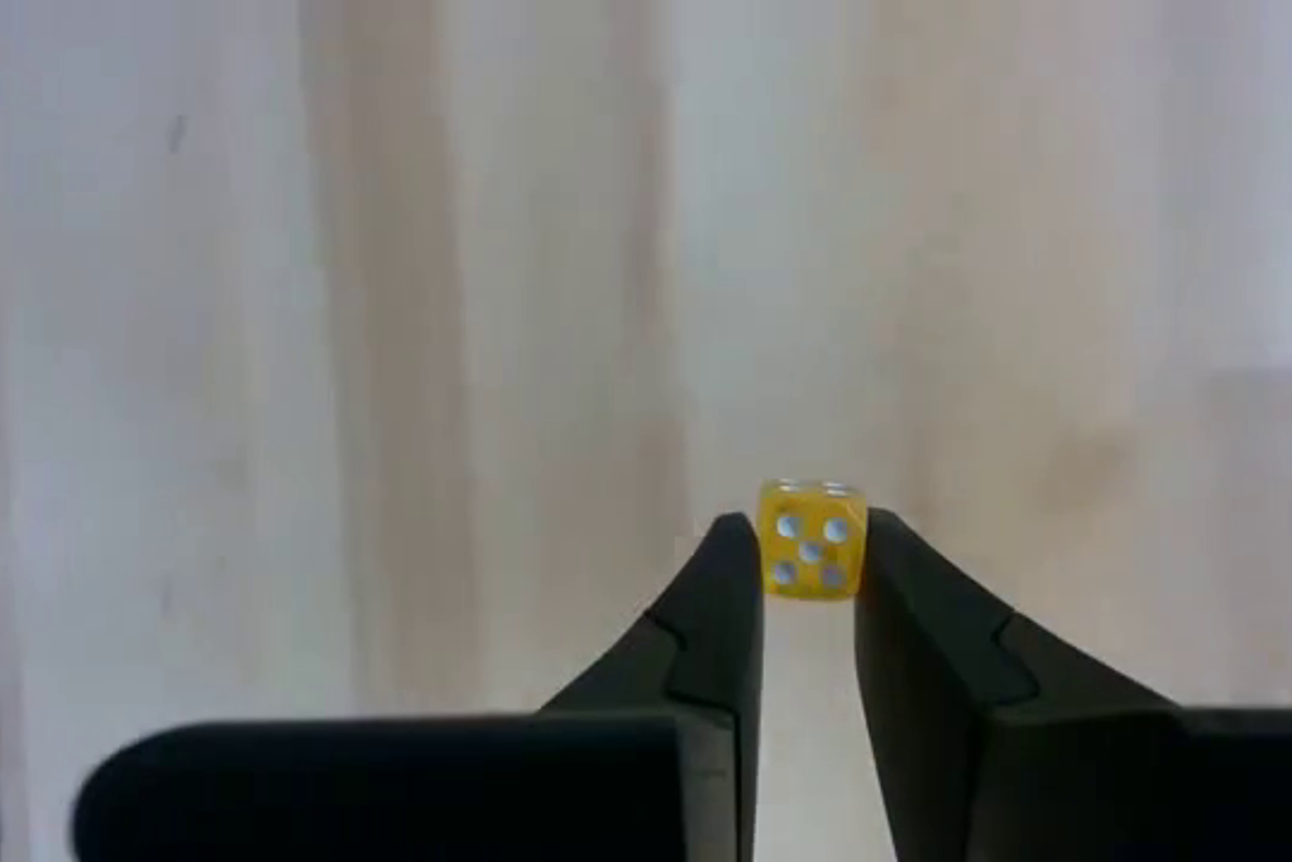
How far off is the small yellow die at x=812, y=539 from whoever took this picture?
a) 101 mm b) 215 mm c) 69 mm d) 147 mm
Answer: a) 101 mm
